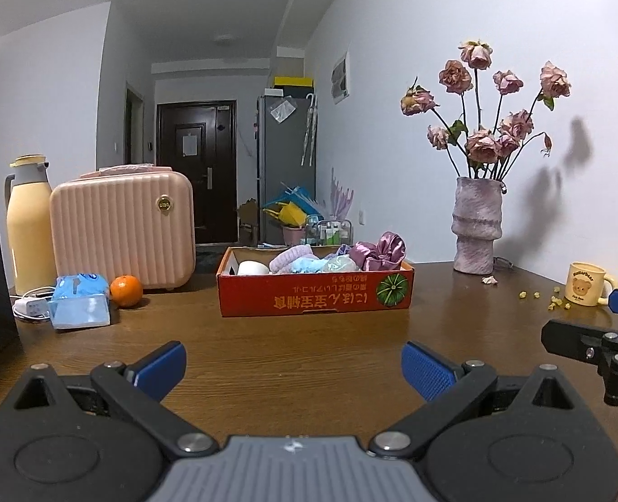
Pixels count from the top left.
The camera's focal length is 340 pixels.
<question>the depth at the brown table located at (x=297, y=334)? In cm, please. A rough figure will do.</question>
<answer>47</answer>
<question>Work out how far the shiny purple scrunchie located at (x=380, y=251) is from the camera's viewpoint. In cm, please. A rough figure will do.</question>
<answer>61</answer>
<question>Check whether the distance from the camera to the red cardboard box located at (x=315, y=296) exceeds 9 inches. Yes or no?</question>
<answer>Yes</answer>
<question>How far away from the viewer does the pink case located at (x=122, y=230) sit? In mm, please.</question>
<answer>578</answer>
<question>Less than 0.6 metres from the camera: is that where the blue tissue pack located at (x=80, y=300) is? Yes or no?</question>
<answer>Yes</answer>
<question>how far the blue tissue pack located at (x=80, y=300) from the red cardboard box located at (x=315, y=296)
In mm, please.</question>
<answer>376</answer>
